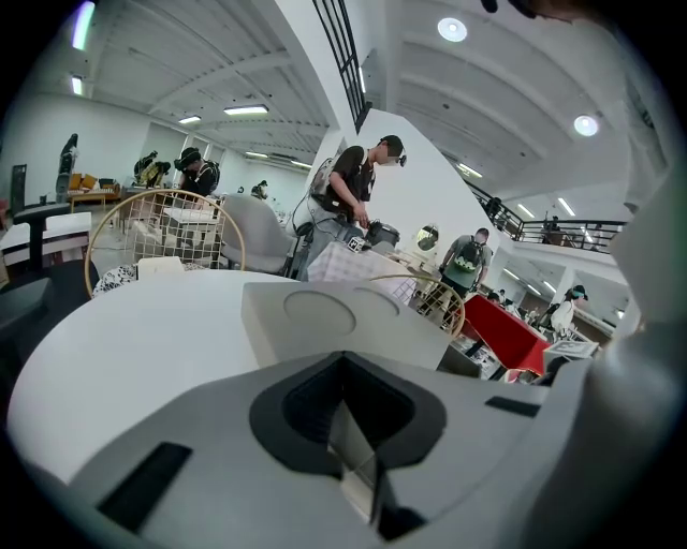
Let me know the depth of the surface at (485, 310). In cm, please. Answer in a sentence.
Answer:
Relative to the camera, the surface at (485, 310) sits at a depth of 88.6 cm.
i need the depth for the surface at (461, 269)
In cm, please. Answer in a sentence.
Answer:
The z-distance from the camera to the surface at (461, 269) is 197.1 cm.
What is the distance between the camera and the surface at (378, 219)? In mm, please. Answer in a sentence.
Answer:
In this image, the depth of the surface at (378, 219) is roughly 3215 mm.
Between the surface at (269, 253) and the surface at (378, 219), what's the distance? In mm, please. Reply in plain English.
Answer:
Straight-line distance, the surface at (269, 253) to the surface at (378, 219): 2826 mm.
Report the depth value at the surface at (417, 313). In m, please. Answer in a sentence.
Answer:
In camera coordinates, the surface at (417, 313) has a depth of 0.258 m.
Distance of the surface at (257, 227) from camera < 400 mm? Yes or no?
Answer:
No
